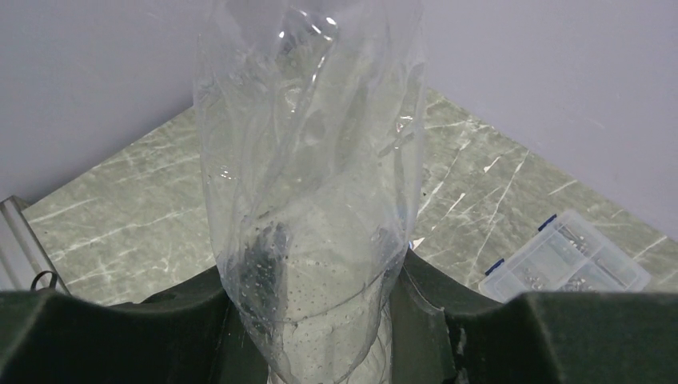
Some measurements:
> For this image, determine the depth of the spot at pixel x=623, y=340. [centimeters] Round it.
3
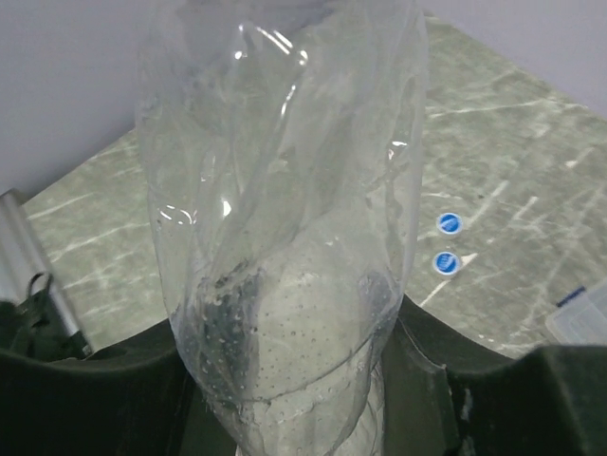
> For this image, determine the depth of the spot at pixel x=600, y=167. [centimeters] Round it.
50
